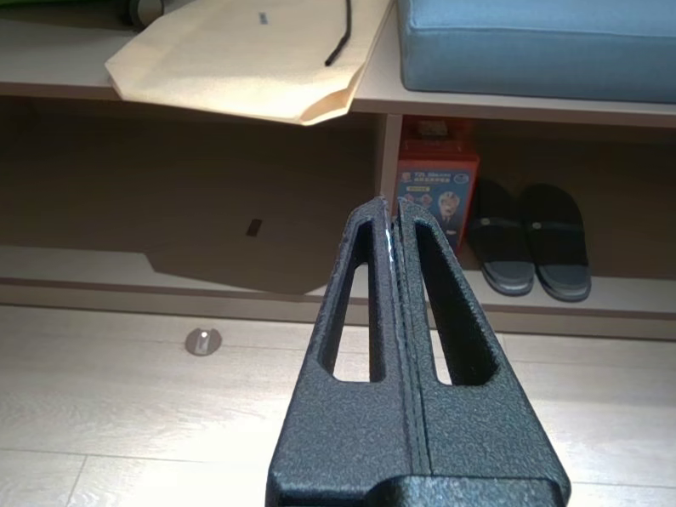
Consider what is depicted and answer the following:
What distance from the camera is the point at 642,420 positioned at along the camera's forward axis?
0.834m

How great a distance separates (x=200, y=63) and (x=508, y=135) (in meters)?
0.761

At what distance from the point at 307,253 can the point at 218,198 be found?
223 millimetres

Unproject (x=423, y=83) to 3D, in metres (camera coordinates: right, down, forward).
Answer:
(0.104, -0.205, 0.664)

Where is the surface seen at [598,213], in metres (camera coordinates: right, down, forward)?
(0.494, -0.075, 1.046)

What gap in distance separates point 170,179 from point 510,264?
0.657 m

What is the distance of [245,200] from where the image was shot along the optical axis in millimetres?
1053

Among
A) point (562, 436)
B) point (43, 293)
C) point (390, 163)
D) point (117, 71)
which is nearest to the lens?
point (117, 71)

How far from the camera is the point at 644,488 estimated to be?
76.0 centimetres

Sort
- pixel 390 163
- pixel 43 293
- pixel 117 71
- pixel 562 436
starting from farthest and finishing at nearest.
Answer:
pixel 43 293 > pixel 562 436 > pixel 390 163 > pixel 117 71

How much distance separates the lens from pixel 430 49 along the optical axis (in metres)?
0.636

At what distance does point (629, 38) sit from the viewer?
2.035 feet

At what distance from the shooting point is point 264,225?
39.62 inches

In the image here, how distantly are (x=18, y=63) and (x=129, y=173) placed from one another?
0.400 m

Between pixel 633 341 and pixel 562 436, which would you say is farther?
pixel 633 341

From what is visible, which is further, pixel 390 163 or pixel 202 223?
pixel 202 223

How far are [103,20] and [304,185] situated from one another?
1.474ft

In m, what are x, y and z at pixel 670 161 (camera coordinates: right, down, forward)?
(0.707, -0.196, 1.165)

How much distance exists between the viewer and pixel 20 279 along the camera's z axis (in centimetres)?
90.6

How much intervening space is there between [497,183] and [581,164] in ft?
0.739

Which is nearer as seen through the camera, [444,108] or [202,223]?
[444,108]

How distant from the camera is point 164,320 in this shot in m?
0.946

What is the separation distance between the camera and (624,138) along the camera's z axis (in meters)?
1.198
